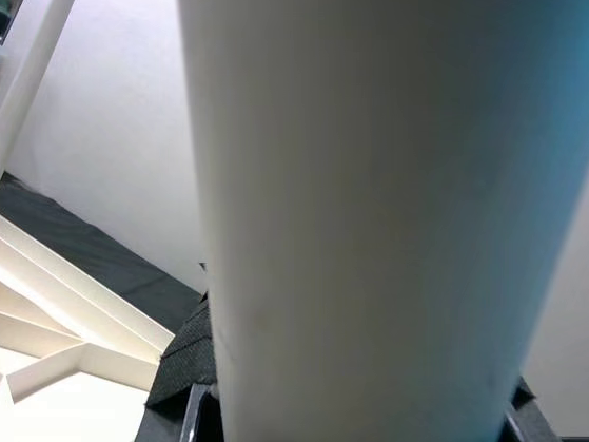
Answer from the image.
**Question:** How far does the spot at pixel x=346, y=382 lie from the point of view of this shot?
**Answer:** 0.054 metres

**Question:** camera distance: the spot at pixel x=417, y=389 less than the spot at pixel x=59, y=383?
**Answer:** yes

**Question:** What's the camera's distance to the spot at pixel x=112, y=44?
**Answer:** 0.855 metres

